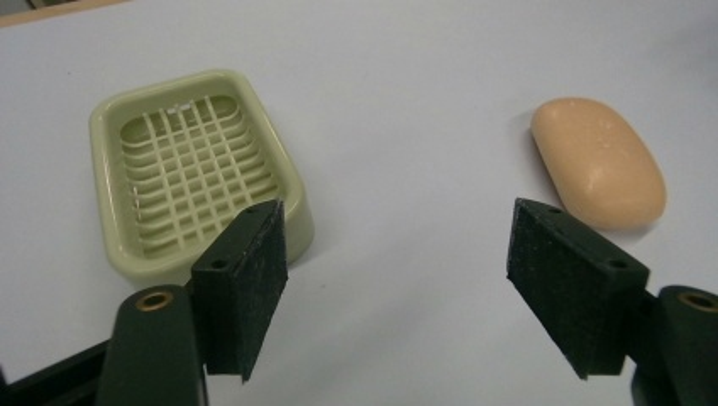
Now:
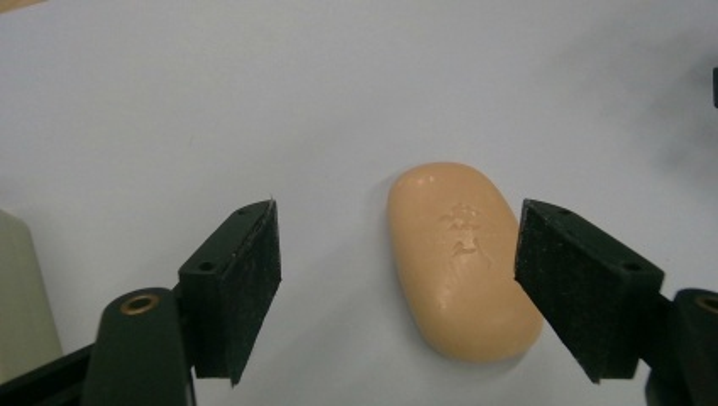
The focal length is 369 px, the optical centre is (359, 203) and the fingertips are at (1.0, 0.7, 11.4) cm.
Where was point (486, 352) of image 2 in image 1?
[623, 220]
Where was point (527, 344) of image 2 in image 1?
[655, 219]
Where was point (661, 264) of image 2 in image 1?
out of view
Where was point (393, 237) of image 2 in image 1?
[539, 143]
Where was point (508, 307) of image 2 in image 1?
[640, 190]
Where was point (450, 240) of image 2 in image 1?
[589, 142]
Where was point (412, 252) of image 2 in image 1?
[558, 150]
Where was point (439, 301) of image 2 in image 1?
[584, 181]
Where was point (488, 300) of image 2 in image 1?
[623, 185]
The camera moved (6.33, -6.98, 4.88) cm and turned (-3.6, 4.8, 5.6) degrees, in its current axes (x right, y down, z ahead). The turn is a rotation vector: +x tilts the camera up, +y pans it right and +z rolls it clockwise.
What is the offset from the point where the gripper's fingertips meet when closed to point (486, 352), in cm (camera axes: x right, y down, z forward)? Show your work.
Same point in image 1: (623, 220)
Lens distortion: small
With the camera's turn undone = (623, 220) rotated by (3.6, -4.8, -5.6) degrees = (578, 174)
Parallax in y = 174 - 352 = -178 px
Pixels from centre = 174 - 203 = -29 px
Depth = (focal length × move down - pixels from centre × move ahead) / parallax = (369 × (-6.98) - (-29) × 4.88) / (-178) = (-2575.62 - (-141.52)) / (-178) = -2434.1 / (-178) = 13.7 cm
Right of the camera = (x - centre x) × depth / focal length = (486 - 359) × 13.7 / 369 = 4.7 cm
Down from the camera = (y - centre y) × depth / focal length = (352 - 203) × 13.7 / 369 = 5.5 cm
From the fingertips = (right, down, depth) - fingertips = (4.7, 5.5, 13.7) - (1.0, 0.7, 11.4) = (3.7, 4.8, 2.3) cm
If I closed now, would that point be between the fingertips? no
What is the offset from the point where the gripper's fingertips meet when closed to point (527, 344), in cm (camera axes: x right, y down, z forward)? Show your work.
Same point in image 1: (655, 219)
Lens distortion: small
With the camera's turn undone = (655, 219) rotated by (3.6, -4.8, -5.6) degrees = (607, 170)
Parallax in y = 170 - 344 = -174 px
Pixels from centre = 170 - 203 = -33 px
Depth = (focal length × move down - pixels from centre × move ahead) / parallax = (369 × (-6.98) - (-33) × 4.88) / (-174) = (-2575.62 - (-161.04)) / (-174) = -2414.58 / (-174) = 13.9 cm
Right of the camera = (x - centre x) × depth / focal length = (527 - 359) × 13.9 / 369 = 6.3 cm
Down from the camera = (y - centre y) × depth / focal length = (344 - 203) × 13.9 / 369 = 5.3 cm
From the fingertips = (right, down, depth) - fingertips = (6.3, 5.3, 13.9) - (1.0, 0.7, 11.4) = (5.3, 4.6, 2.5) cm
If I closed now, would that point be between the fingertips? no
